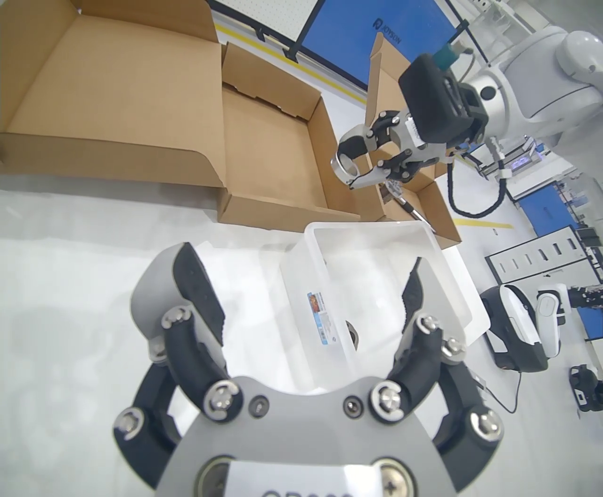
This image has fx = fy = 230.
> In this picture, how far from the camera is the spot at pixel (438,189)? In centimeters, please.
62.9 centimeters
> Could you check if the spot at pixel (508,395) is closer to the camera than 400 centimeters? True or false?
true
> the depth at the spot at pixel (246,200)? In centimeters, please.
26.9 centimeters
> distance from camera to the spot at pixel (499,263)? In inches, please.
86.4 inches
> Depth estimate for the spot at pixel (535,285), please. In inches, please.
71.6 inches
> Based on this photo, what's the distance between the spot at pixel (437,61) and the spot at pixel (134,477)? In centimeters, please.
41.8 centimeters
